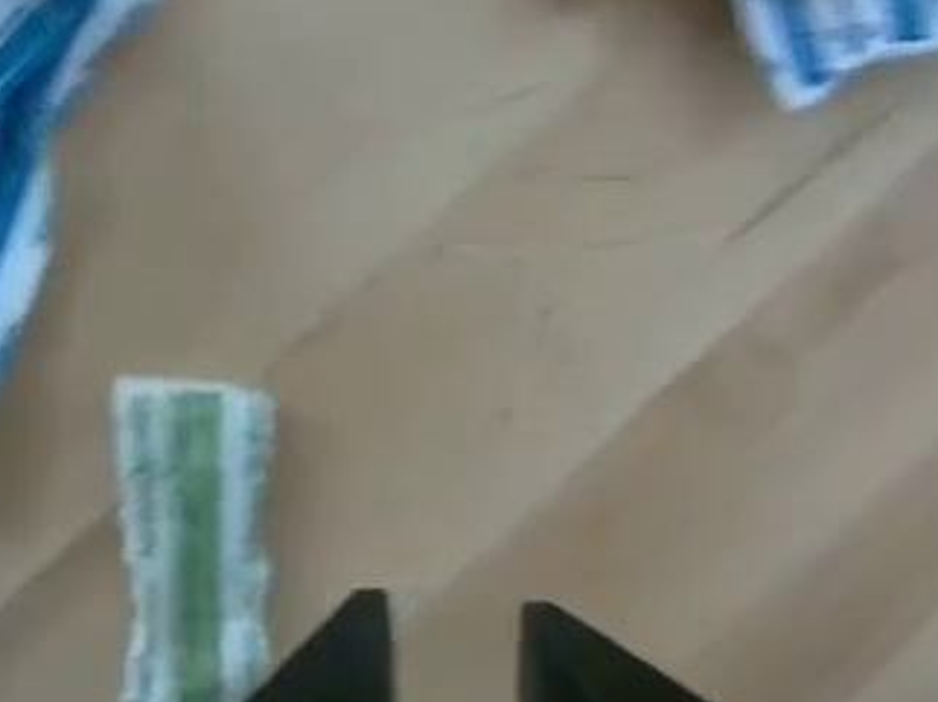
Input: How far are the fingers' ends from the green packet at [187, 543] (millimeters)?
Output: approx 51 mm
